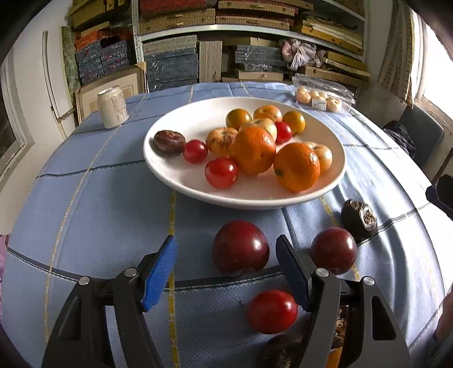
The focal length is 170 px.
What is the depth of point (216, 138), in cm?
18.3
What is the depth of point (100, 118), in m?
0.36
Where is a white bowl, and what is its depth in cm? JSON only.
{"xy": [262, 192], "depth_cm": 16.6}
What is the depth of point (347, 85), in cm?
103.8
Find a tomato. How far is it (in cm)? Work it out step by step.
Location: (220, 171)
Edges: (204, 172), (238, 172)
Span in pixels = 238 - 204 = 34 px
Physical span ≈ 3.1 cm
Depth = focal length * physical span / span in pixels = 170 * 3.1 / 34 = 15.5 cm
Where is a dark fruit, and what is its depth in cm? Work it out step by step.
Location: (239, 245)
Edges: (212, 252), (267, 241)
Span in pixels = sqrt((267 - 212)^2 + (252 - 241)^2) = 56 px
Physical span ≈ 3.8 cm
Depth = focal length * physical span / span in pixels = 170 * 3.8 / 56 = 11.5 cm
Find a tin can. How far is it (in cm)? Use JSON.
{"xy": [110, 98], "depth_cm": 26.1}
